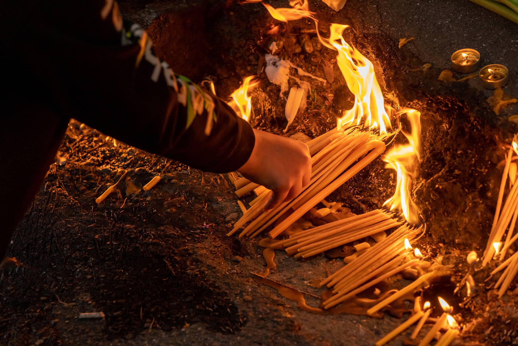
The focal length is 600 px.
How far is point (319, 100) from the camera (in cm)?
100.5
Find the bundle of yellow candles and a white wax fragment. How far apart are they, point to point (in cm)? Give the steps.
Bundle of yellow candles: pixel (321, 184), depth ~ 83.1 cm
White wax fragment: pixel (283, 73), depth ~ 101.5 cm
Offset across the image ~ 19.0 cm
Depth offset = 101.5 - 83.1 = 18.4 cm
Total distance = sqrt(offset across the image**2 + depth offset**2) = sqrt(19.0**2 + 18.4**2) = 26.4 cm
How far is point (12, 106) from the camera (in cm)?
60.1
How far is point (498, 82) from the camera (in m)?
0.76
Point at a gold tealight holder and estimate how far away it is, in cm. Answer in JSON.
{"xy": [493, 76], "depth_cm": 77.5}
